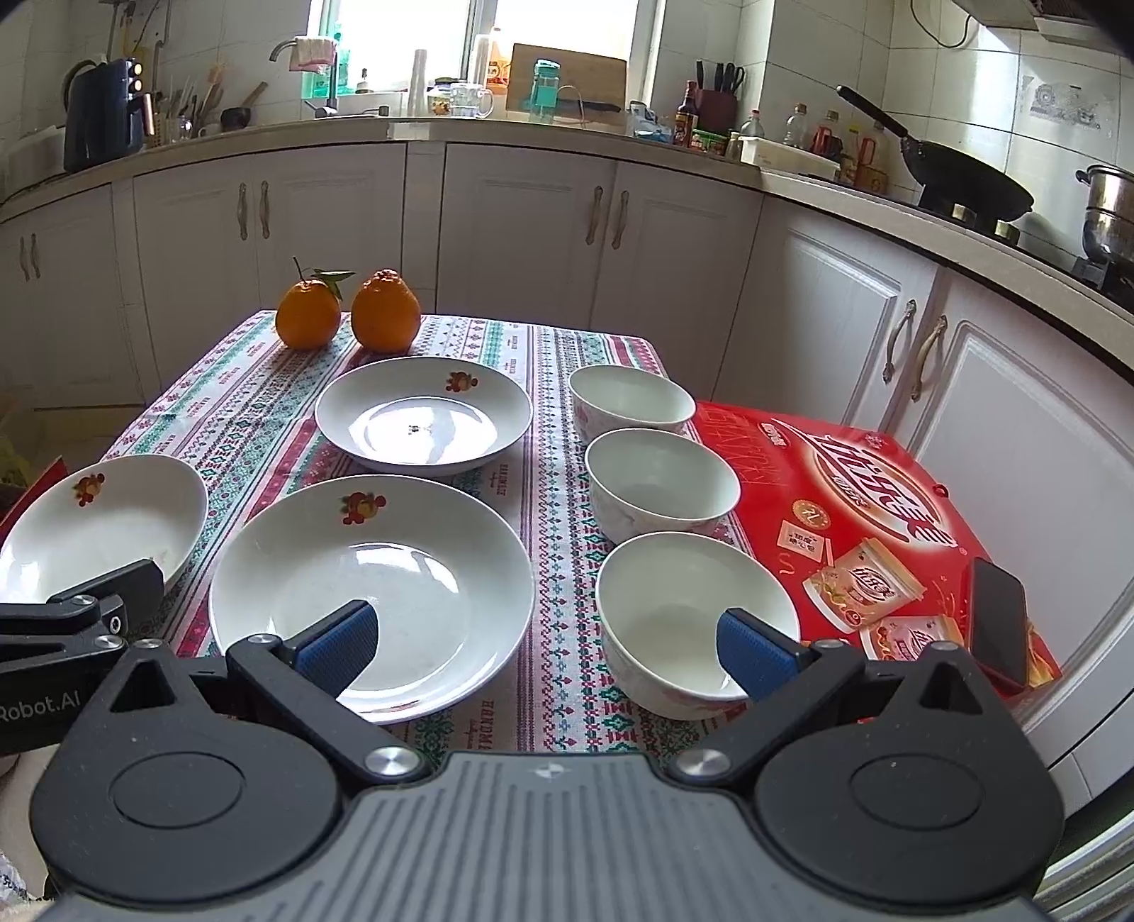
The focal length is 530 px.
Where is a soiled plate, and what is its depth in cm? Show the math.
Pixel: (419, 414)
Edge pixels: (316, 416), (531, 416)
Apparent size = 531 - 316 = 215 px
Real size ≈ 17.9 cm
Distance from the camera = focal length * real size / apparent size = 530 * 17.9 / 215 = 44.1 cm
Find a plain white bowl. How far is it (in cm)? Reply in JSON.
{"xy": [651, 478], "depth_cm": 39.3}
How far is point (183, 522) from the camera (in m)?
0.297
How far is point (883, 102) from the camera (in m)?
1.060
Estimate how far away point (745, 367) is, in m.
1.227
